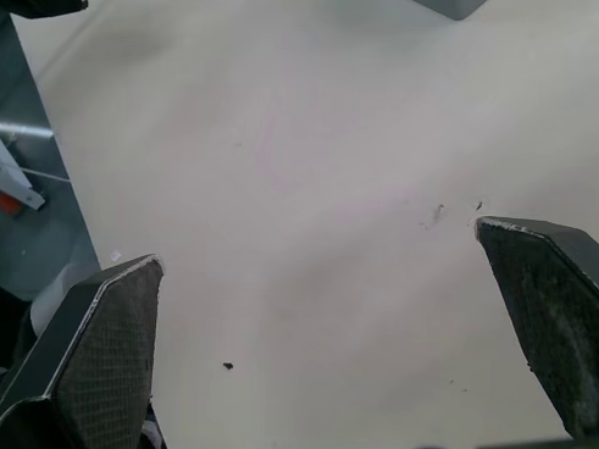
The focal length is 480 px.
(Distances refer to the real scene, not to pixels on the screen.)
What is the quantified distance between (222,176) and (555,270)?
15.0 cm

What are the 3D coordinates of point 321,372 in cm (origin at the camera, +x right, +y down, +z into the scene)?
(0.7, 4.7, 15.3)

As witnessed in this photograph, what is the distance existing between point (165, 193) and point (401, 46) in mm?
122

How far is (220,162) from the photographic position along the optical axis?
0.209 metres

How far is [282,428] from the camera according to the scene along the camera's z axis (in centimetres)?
14.9

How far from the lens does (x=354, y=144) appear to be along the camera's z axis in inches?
7.51

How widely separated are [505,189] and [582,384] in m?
0.100

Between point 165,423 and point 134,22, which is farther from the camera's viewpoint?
point 134,22

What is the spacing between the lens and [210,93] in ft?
0.762

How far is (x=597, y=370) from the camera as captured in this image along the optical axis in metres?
0.069

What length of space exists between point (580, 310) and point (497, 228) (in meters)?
0.030

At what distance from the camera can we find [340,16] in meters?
0.228

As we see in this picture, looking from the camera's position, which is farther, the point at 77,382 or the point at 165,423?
the point at 165,423

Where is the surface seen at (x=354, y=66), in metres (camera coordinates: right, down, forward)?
(0.024, -0.069, 0.210)

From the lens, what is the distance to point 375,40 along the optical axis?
213mm

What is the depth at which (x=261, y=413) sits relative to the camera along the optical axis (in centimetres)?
15.3

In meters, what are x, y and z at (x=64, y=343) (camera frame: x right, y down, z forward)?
(-0.033, 0.017, 0.066)

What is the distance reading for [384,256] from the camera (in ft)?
0.538

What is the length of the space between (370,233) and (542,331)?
0.297 feet

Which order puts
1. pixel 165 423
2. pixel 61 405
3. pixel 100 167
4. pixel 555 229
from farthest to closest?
pixel 100 167
pixel 165 423
pixel 555 229
pixel 61 405

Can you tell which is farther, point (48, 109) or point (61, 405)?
point (48, 109)

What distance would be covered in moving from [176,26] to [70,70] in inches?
2.80

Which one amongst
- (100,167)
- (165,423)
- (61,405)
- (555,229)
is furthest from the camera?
(100,167)
